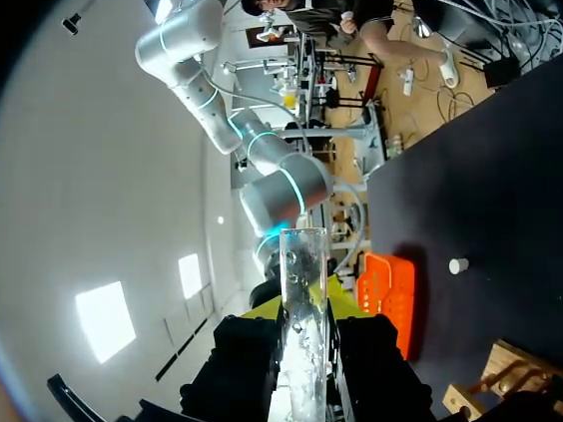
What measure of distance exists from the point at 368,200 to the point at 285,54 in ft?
19.178

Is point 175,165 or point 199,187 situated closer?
point 175,165

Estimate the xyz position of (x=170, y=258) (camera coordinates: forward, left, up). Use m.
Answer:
(2.489, 1.490, -0.612)

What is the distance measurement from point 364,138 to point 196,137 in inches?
114.87

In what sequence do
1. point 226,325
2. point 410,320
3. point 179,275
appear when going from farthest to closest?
point 179,275 → point 410,320 → point 226,325

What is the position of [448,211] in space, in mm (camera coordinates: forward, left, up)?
(260, -263, 3)

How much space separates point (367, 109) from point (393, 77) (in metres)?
0.540

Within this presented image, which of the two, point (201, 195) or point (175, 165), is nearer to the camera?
point (175, 165)

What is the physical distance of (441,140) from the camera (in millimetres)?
258

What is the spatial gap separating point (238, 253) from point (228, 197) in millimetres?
1432

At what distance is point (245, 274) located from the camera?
5.139 m

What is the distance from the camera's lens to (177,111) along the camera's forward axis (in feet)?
9.021

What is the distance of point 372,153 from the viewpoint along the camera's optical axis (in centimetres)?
202.4

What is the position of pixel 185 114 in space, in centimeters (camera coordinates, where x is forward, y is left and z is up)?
(301.7, 163.8, 160.9)

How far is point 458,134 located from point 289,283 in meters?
0.315

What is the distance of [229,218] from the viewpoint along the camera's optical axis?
5.047 metres

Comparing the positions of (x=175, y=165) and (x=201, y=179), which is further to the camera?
(x=201, y=179)

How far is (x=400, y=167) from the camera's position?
0.413 metres

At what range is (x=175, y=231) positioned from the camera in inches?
106.92

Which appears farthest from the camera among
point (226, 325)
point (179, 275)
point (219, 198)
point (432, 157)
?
point (219, 198)

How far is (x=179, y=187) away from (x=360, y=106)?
8.922ft

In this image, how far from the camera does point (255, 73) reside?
494.4cm

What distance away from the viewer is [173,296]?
7.803 ft
